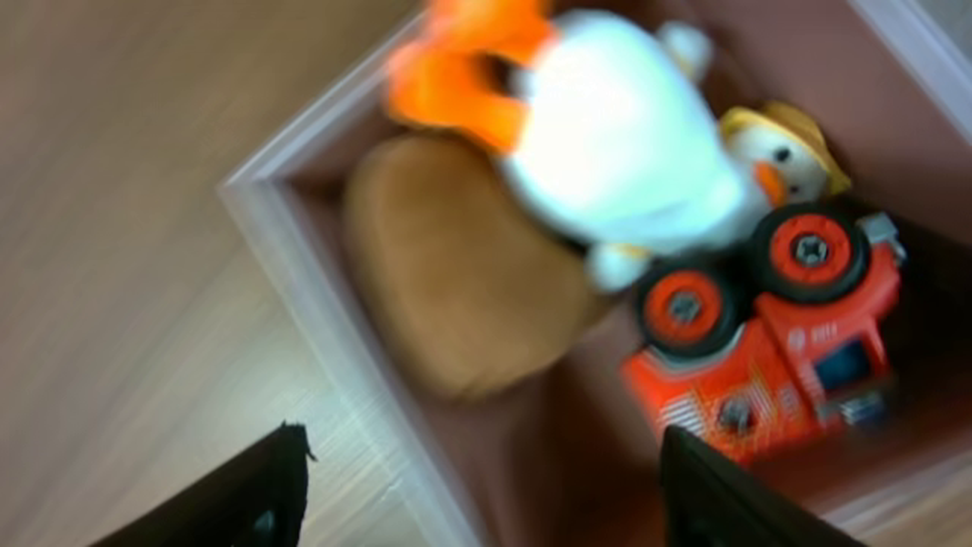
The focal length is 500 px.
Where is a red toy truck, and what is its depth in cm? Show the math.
Pixel: (761, 369)
Endpoints: (735, 252), (822, 435)
Size in pixels = √((822 − 735)² + (435 − 252)²) = 203 px
True size ≈ 6.5 cm
Distance from the camera = focal length × true size ÷ size in pixels = 500 × 6.5 ÷ 203 = 16.0 cm
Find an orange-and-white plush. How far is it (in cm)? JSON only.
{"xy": [602, 134], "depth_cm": 16.2}
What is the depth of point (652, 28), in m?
0.223
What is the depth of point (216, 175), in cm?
28.4
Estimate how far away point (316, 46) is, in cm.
26.7
